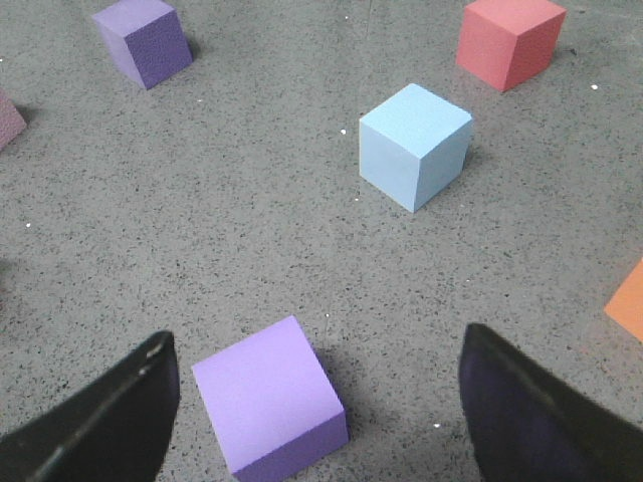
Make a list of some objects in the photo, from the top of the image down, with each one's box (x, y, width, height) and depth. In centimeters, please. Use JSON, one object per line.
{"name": "purple cube", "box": [92, 0, 100, 89], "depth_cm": 47.5}
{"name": "red cube", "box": [456, 0, 111, 91], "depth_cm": 43.1}
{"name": "light blue cube", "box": [360, 84, 113, 128], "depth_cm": 35.0}
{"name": "orange cube", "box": [605, 259, 38, 83], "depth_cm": 31.0}
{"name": "purple cube", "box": [192, 316, 157, 166], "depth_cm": 24.8}

